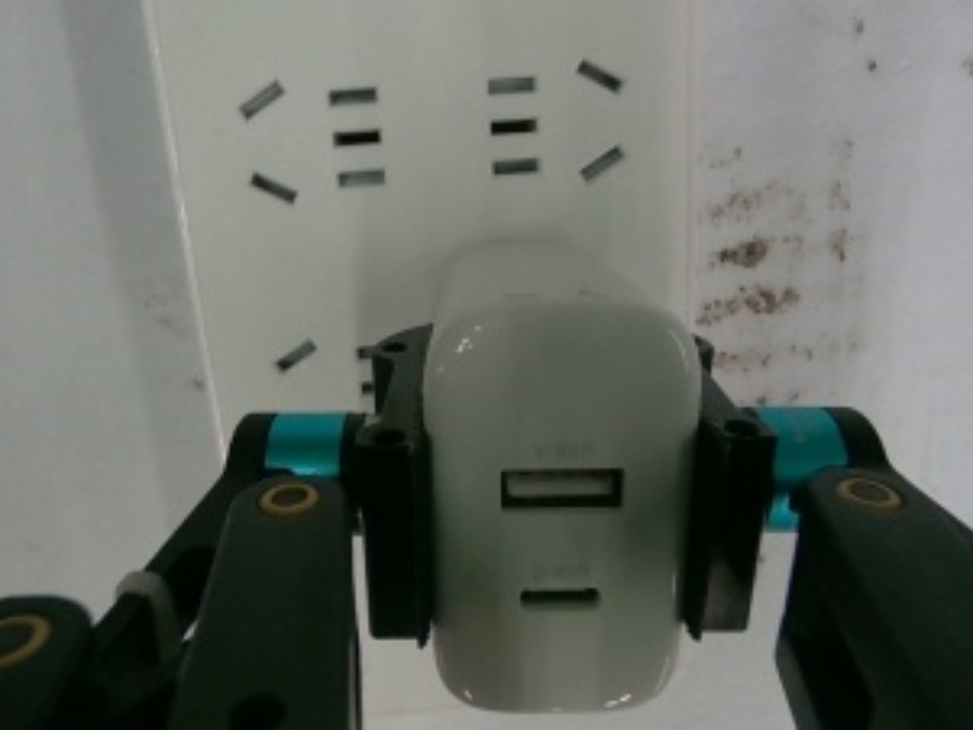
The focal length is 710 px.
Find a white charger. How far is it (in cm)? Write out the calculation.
Pixel: (564, 366)
Opposite edges: (434, 476), (686, 476)
Size in pixels = 686 − 434 = 252 px
Actual size ≈ 2.9 cm
Distance = focal length × actual size / size in pixels = 710 × 2.9 / 252 = 8.2 cm
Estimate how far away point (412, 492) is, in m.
0.077
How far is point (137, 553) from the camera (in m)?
0.161
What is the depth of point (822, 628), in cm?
6.9
